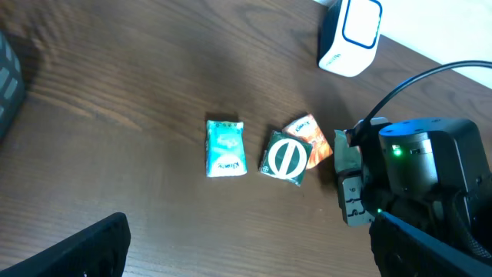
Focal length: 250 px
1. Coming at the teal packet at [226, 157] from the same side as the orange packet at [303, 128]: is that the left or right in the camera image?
Right
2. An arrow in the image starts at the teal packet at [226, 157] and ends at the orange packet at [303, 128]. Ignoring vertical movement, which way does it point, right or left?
Right
